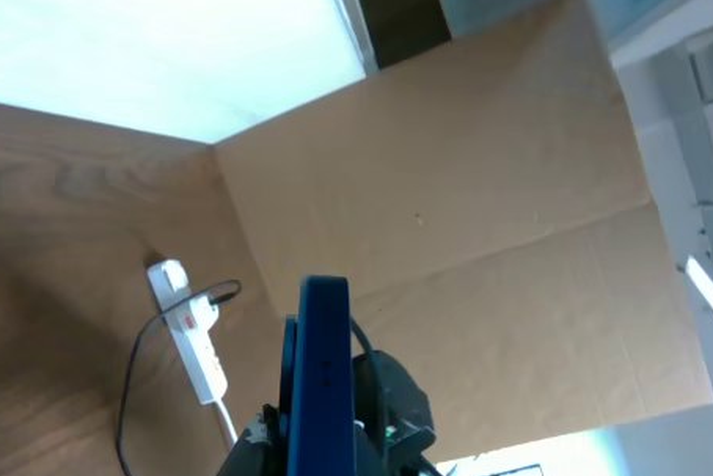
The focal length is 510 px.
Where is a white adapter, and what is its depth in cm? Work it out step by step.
Location: (192, 316)
Edge pixels: (168, 259), (224, 392)
Span in pixels = √((224 − 168)² + (392 − 259)²) = 144 px
Real span ≈ 20.7 cm
Depth = focal length × real span ÷ span in pixels = 510 × 20.7 ÷ 144 = 73.3 cm
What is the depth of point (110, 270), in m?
0.621
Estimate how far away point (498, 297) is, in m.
0.990
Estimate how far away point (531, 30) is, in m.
0.905
